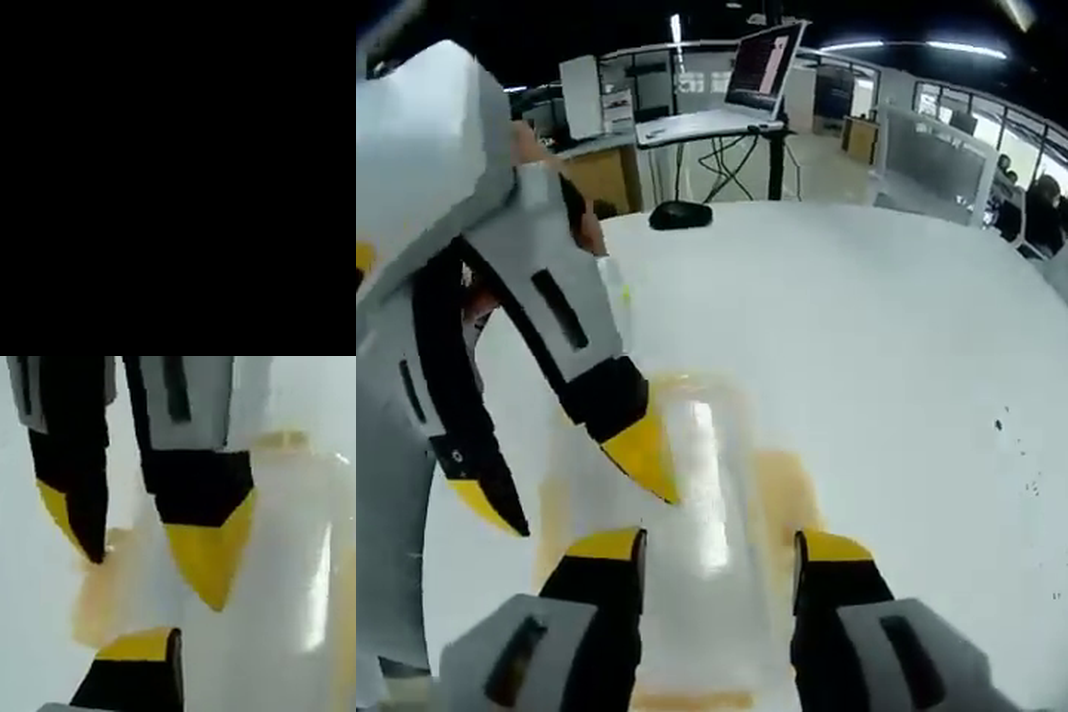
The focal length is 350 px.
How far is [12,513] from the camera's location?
34.2cm

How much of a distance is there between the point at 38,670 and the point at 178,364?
273mm

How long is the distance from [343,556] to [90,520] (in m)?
0.151

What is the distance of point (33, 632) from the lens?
10.86 inches

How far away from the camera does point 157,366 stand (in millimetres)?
76

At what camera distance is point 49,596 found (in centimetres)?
28.1

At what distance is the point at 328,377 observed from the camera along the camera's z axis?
253mm

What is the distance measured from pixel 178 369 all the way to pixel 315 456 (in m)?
0.188

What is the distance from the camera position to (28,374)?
0.349ft

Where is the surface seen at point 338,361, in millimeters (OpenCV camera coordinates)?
(138, -153, 255)

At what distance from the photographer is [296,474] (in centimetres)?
23.3

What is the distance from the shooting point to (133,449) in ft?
0.997

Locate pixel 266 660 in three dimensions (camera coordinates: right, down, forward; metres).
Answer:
(0.049, 0.079, 0.198)

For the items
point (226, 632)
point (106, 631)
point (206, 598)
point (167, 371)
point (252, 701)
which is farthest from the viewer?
point (106, 631)

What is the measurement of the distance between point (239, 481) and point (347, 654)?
0.470ft

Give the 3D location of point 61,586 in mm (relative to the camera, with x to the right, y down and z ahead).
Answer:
(-100, 47, 280)

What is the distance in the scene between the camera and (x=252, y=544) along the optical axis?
0.228 m

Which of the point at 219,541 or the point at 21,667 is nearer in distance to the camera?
the point at 219,541

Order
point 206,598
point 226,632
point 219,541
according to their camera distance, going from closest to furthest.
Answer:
point 219,541, point 206,598, point 226,632

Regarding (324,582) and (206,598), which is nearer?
(206,598)

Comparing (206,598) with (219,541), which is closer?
(219,541)

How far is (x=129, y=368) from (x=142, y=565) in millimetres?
187

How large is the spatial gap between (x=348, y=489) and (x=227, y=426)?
170 mm
